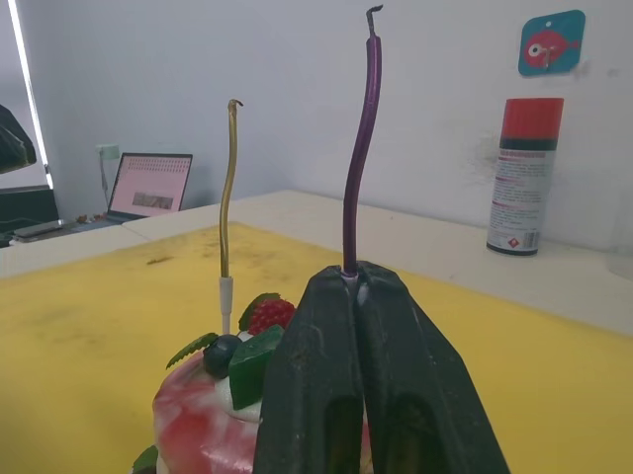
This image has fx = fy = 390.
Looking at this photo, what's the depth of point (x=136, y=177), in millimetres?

Roughly 1199 millimetres from the viewpoint.

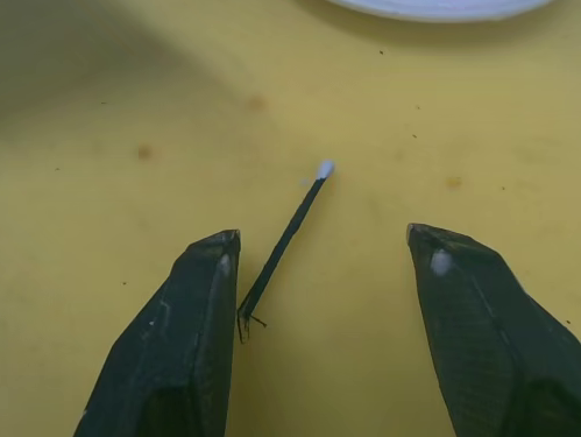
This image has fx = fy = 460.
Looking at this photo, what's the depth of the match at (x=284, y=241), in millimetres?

Roughly 108 millimetres from the viewpoint.

